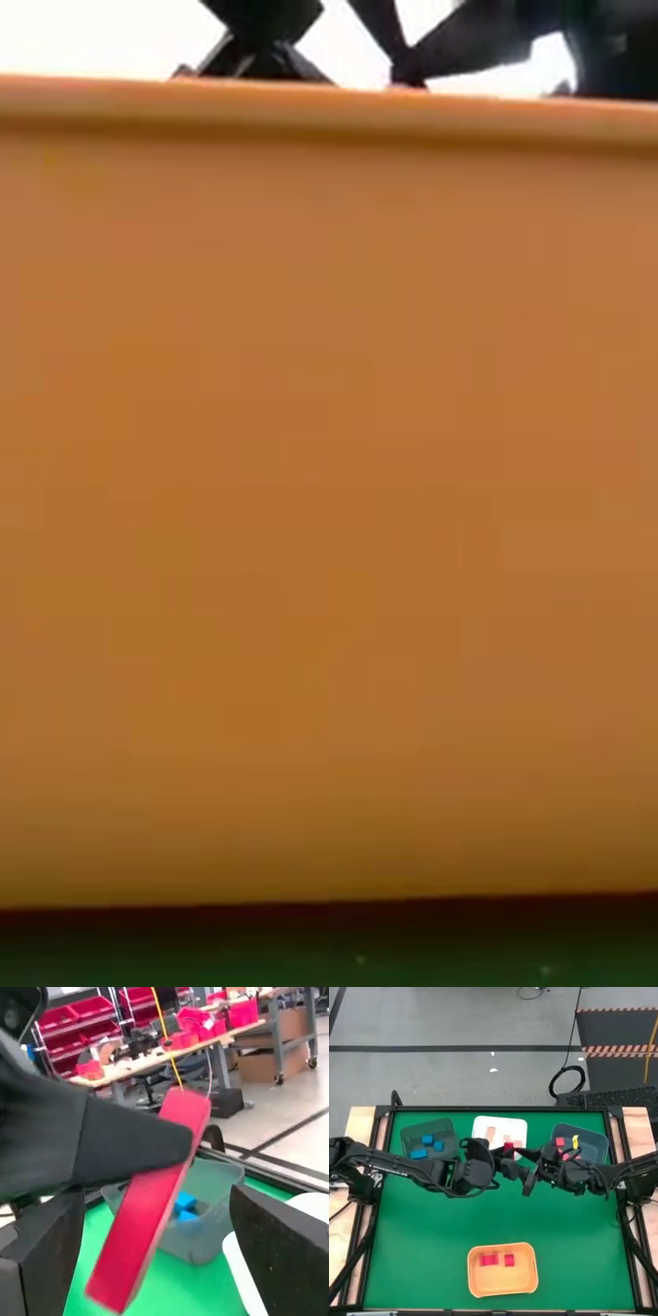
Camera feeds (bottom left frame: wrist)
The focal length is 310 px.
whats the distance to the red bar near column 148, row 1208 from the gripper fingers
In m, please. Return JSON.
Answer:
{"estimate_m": 0.006}
